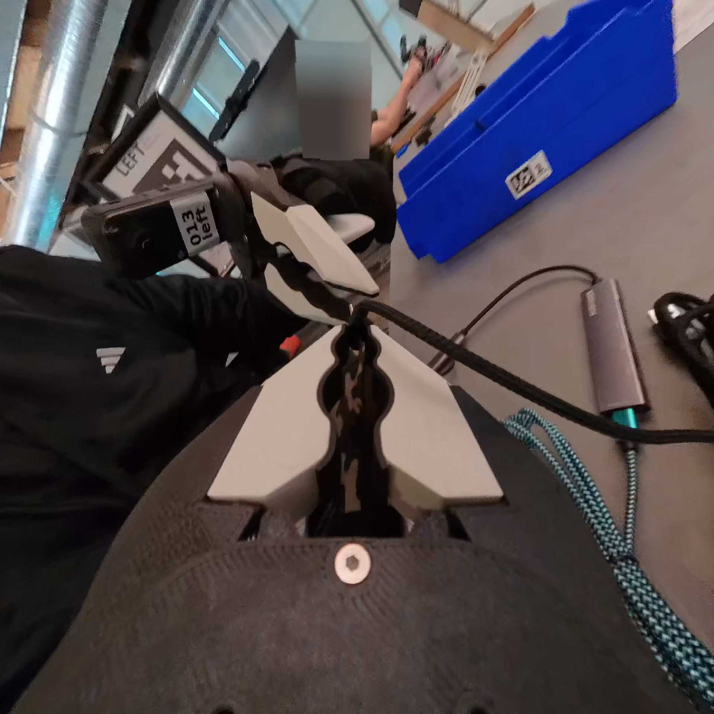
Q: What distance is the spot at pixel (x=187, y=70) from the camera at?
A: 3750 mm
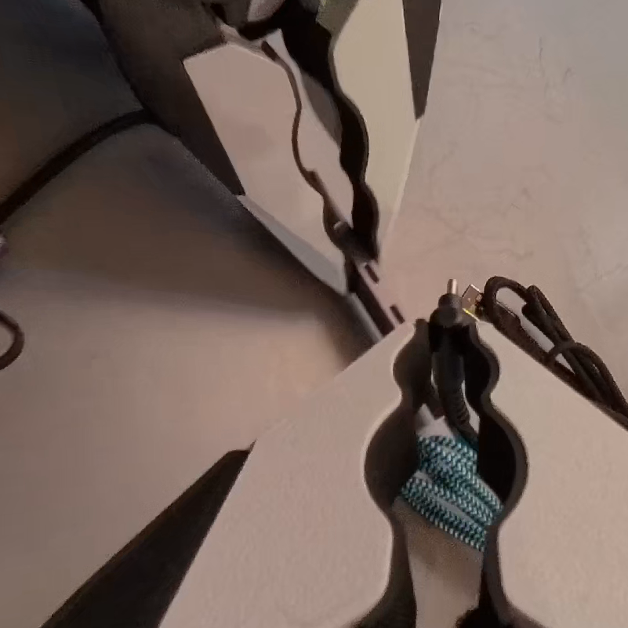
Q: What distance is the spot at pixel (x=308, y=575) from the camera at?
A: 73 mm
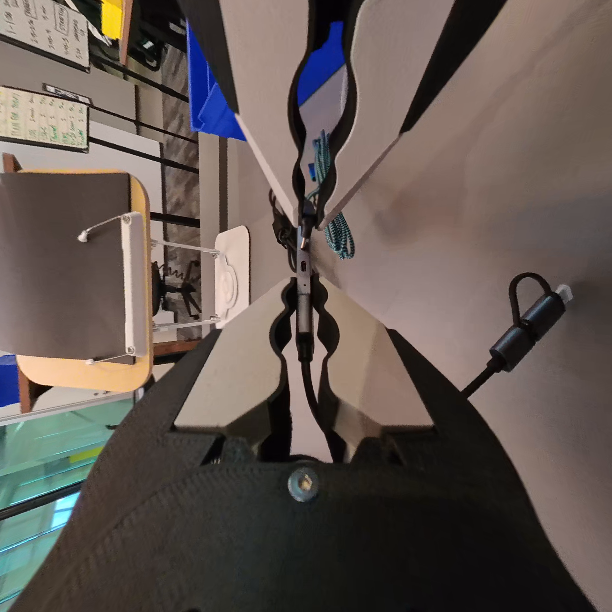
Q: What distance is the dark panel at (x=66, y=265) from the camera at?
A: 397 mm
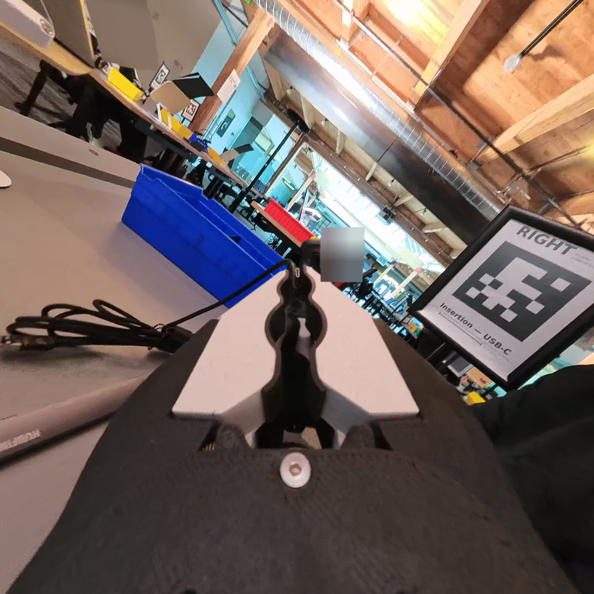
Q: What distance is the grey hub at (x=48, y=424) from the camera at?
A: 153 mm
